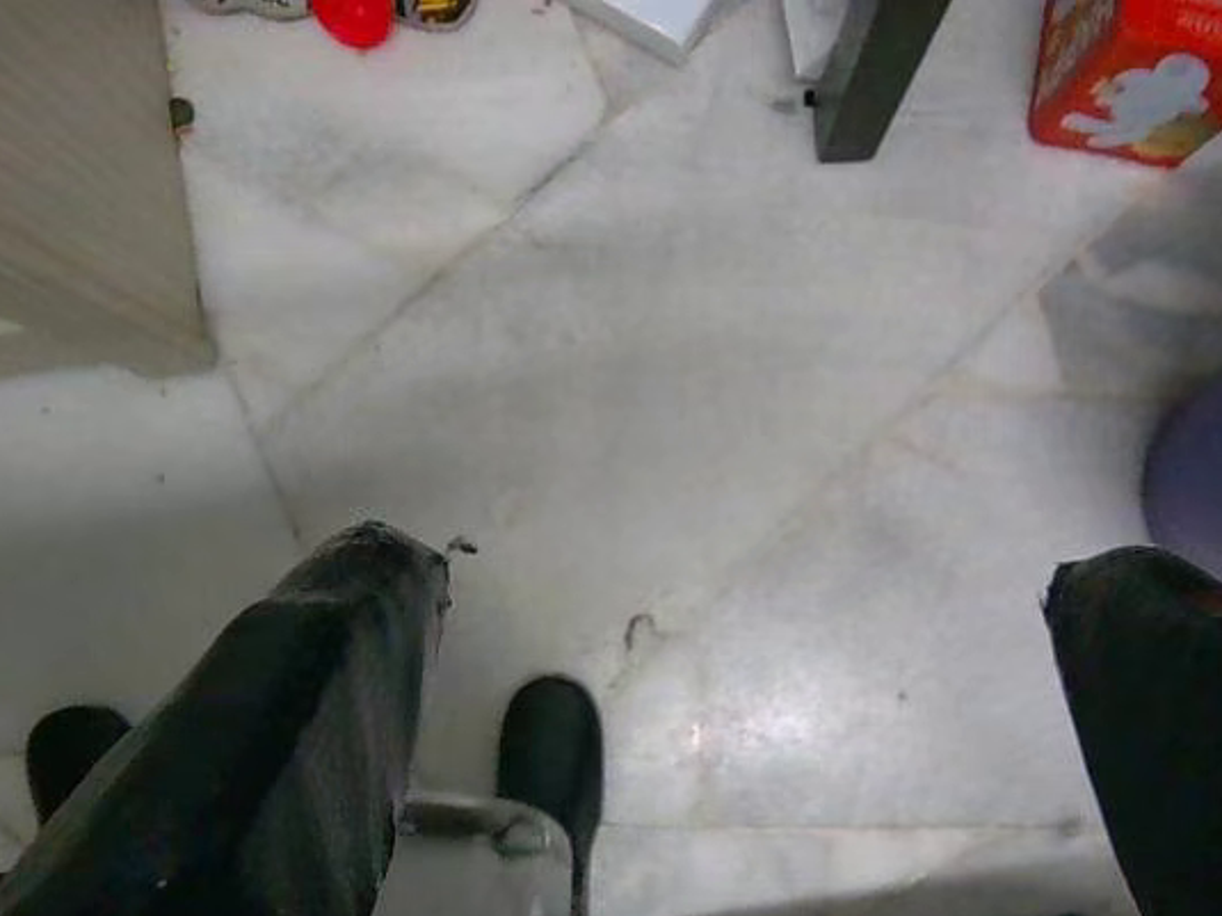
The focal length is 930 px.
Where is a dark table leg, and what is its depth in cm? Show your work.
Location: (873, 76)
Endpoints: (829, 52), (908, 89)
Size in the image = √((908 − 829)² + (89 − 52)²) = 87 px
Real size ≈ 5.5 cm
Depth = focal length × real size ÷ size in the image = 930 × 5.5 ÷ 87 = 58.8 cm
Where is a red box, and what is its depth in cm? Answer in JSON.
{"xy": [1172, 76], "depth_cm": 57.7}
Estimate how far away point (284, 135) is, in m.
0.634
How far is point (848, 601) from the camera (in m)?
0.653
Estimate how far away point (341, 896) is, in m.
0.074
